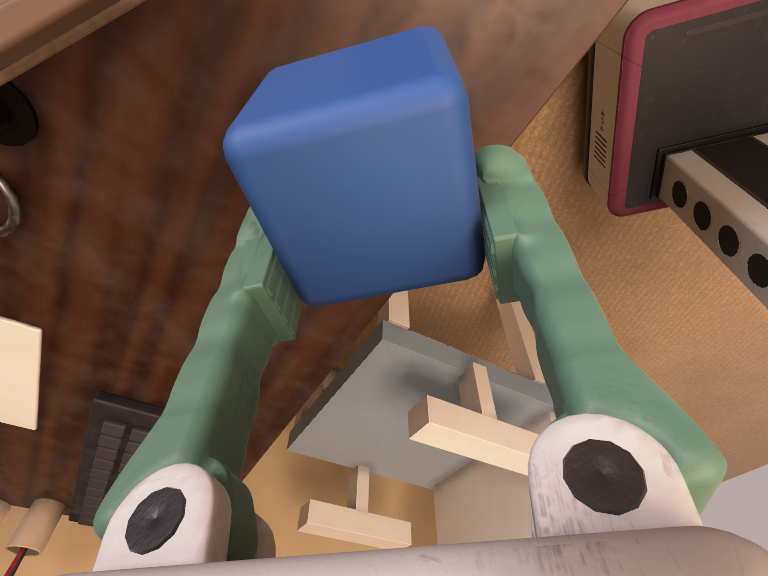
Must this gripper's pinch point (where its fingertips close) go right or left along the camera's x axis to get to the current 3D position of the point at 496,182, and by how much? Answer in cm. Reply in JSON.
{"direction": "right", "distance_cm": 3.0}

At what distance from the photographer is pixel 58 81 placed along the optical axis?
317 millimetres

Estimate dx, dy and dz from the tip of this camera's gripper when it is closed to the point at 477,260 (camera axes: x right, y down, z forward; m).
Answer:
(0.024, 0.015, -0.024)

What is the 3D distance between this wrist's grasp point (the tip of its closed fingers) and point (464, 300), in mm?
1388

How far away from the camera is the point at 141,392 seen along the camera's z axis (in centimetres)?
58.5

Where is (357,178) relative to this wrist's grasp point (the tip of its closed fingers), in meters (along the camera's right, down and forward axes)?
(-0.006, -0.002, -0.041)

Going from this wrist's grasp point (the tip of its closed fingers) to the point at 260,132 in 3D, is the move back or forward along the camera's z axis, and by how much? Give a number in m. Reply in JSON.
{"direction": "back", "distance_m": 0.045}

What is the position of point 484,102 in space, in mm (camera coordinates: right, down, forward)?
(78, -143, 325)

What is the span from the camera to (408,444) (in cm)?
119.2

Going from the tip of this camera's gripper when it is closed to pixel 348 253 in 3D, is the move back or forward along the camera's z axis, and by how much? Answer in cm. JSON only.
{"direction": "back", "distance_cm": 2.7}

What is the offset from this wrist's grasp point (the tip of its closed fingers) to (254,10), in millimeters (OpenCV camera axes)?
(-88, -166, 153)

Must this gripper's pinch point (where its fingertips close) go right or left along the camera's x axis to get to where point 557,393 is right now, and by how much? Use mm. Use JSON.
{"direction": "right", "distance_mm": 30}

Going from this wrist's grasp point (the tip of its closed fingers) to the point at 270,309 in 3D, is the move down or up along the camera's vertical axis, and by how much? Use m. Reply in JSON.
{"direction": "down", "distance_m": 0.028}

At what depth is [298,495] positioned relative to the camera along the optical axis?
4.507ft

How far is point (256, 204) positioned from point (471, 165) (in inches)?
1.98

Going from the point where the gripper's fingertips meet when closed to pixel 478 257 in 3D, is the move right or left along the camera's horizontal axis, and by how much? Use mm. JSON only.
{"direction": "right", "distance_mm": 25}

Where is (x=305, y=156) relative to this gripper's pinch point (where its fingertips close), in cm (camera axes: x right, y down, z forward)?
(-1.7, -0.6, -4.4)

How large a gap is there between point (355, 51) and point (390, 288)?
0.065 meters

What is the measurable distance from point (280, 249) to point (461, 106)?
55 millimetres

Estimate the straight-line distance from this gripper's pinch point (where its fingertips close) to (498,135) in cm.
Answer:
25.0
